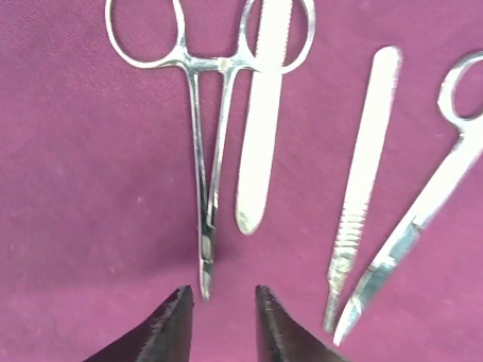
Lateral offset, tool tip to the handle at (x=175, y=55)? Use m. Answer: 0.015 left
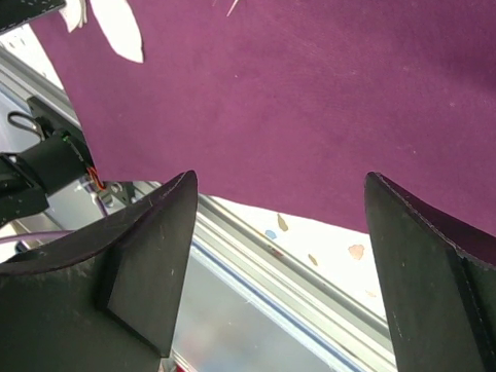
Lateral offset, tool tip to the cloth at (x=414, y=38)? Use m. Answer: 0.059 right
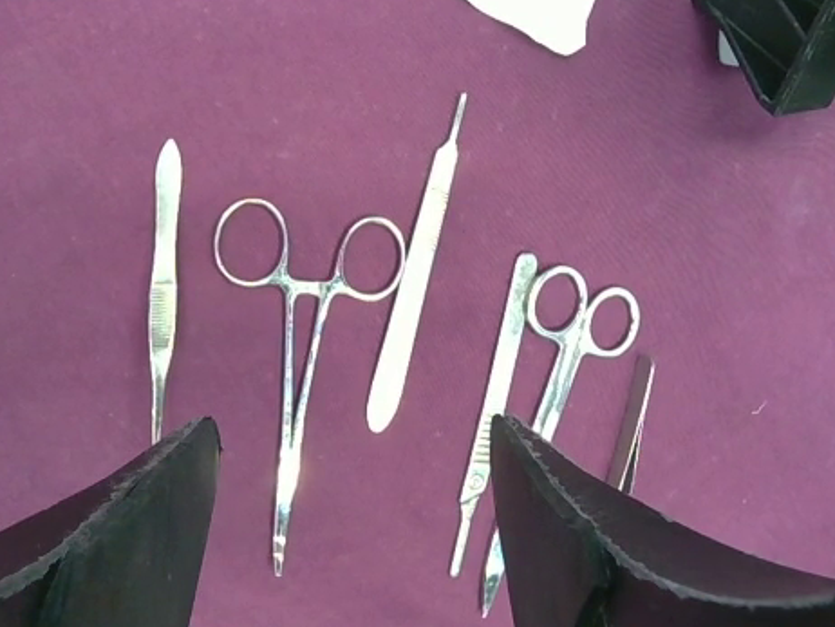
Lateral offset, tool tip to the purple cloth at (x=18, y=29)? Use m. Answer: 0.097 left
